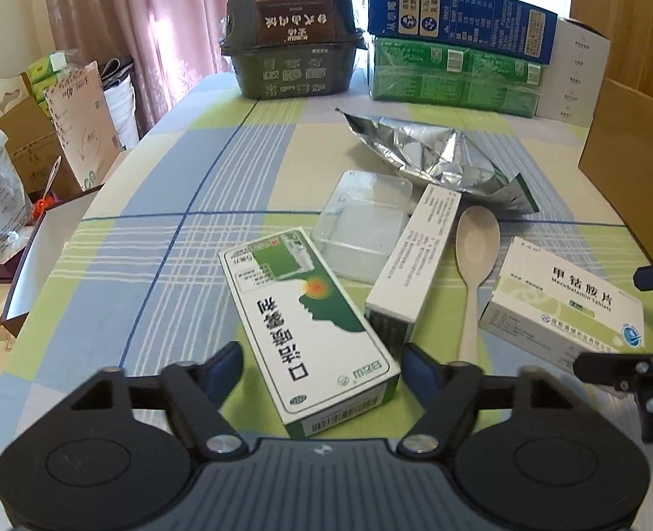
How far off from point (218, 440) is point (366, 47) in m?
0.487

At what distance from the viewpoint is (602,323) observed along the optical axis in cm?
15.3

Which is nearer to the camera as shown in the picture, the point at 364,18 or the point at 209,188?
the point at 209,188

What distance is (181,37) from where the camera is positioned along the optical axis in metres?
1.101

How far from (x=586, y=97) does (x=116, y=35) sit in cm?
170.5

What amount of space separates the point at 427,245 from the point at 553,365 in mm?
111

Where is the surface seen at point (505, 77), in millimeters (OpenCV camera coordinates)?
(255, -267, 374)

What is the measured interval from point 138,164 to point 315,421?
0.346 meters

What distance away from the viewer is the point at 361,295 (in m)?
0.209

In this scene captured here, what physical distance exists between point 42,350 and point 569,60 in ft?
2.375

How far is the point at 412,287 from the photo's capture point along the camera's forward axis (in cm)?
16.3

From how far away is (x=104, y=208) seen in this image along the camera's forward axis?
0.927 feet

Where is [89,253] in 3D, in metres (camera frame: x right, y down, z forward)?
(-0.206, -0.011, 0.240)

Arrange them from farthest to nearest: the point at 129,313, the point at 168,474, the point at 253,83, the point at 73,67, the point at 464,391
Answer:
the point at 73,67
the point at 253,83
the point at 129,313
the point at 464,391
the point at 168,474

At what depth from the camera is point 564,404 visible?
0.068 m

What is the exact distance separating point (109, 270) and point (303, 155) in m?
0.213

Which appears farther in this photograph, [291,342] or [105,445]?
[291,342]

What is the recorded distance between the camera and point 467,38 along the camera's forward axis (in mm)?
350

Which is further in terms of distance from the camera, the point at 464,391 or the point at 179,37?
the point at 179,37

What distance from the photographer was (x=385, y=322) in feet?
0.516

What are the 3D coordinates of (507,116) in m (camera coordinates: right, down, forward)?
(0.273, -0.223, 0.416)

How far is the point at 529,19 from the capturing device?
306mm

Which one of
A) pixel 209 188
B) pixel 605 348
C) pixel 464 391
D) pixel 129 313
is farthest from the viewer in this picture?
pixel 209 188
